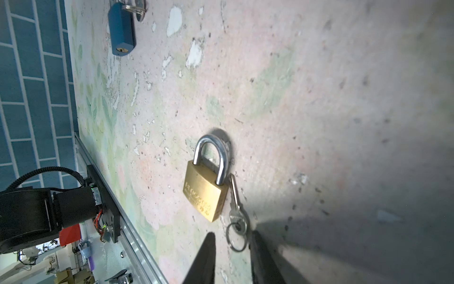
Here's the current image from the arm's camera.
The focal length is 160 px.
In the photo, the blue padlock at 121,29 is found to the left of the gripper.
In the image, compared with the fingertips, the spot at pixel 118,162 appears higher.
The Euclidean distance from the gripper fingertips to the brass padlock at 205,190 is 32 millimeters.
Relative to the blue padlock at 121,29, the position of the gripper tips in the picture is lower.
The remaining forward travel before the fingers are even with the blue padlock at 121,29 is 130 millimeters.
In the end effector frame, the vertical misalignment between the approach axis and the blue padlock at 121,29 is 115 millimeters up.
